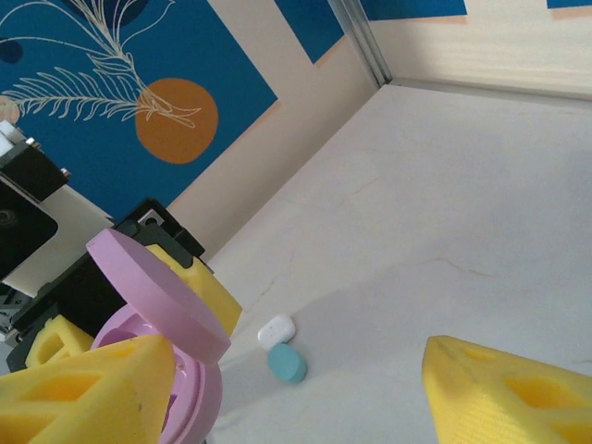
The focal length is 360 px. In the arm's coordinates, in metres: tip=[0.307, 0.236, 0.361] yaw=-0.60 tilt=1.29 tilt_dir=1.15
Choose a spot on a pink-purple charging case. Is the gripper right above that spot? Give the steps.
Pink-purple charging case: at (163, 305)
Spot straight below the gripper: below the image
Offset right in the image ≈ -0.019 m
Offset up in the image ≈ 0.004 m
Image right, in the arm's axes = (cos(yaw), sin(yaw)) = (cos(-0.60), sin(-0.60)) = (0.825, -0.565)
Image up, in the arm's axes = (-sin(yaw), cos(yaw)) = (0.565, 0.825)
Move = offset right × image right + offset up × image up = -0.019 × (0.825, -0.565) + 0.004 × (0.565, 0.825) = (-0.013, 0.014) m
New position = tip + move = (0.307, 0.236) + (-0.013, 0.014) = (0.294, 0.250) m
Distance to move = √((-0.013)² + 0.014²) = 0.019 m
Lined up (within 0.02 m)? 0.019 < 0.02, so yes
